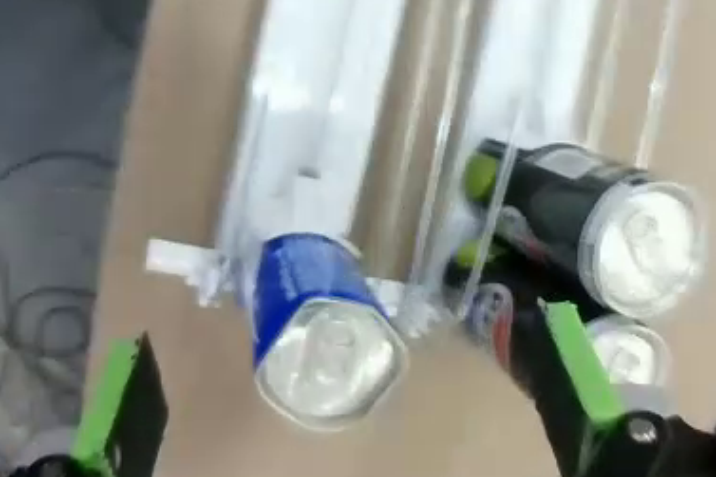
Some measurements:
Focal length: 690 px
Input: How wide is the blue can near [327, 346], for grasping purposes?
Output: approximately 0.047 m
